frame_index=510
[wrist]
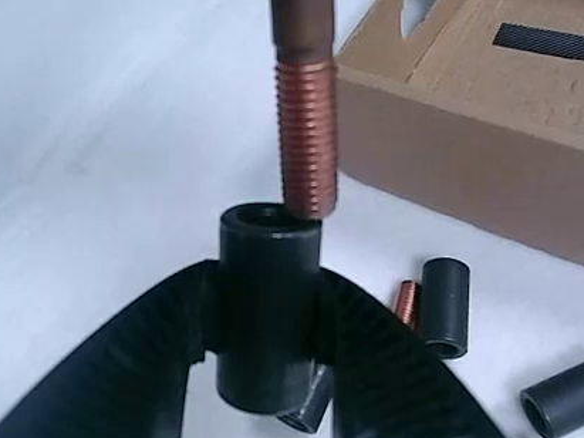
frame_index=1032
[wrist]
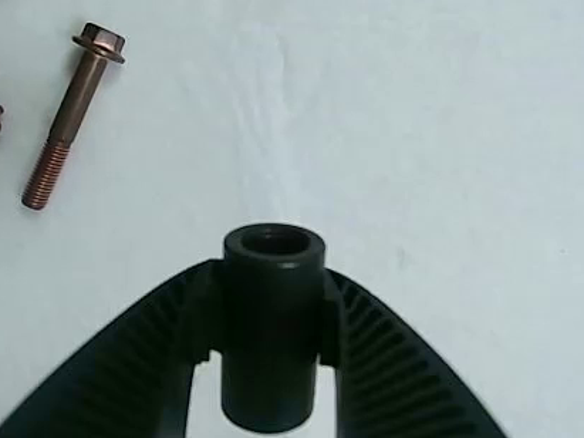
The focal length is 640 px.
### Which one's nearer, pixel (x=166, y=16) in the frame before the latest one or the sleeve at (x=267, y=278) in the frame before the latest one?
The sleeve at (x=267, y=278) in the frame before the latest one.

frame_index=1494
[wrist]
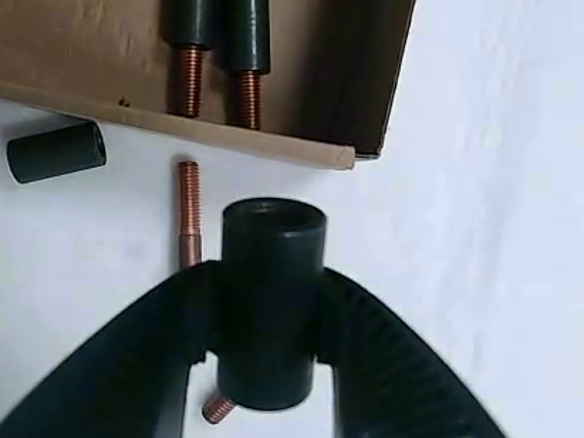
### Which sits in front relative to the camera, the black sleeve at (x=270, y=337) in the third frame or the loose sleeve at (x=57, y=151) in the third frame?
The black sleeve.

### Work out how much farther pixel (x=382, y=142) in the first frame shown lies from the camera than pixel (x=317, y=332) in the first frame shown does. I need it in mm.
122 mm.

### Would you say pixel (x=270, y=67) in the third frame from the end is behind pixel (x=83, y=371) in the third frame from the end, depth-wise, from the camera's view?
Yes.

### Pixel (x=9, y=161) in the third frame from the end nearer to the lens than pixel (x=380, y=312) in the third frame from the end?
No.

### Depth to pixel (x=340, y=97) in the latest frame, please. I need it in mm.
257 mm.

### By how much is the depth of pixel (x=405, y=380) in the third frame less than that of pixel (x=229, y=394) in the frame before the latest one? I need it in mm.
33 mm.

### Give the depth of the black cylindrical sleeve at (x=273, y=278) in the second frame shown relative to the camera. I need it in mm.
123 mm.

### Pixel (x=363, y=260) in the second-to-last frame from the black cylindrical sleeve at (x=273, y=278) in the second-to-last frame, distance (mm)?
142 mm.

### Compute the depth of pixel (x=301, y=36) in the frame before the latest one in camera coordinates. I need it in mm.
249 mm.

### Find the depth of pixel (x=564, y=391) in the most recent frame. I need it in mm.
273 mm.

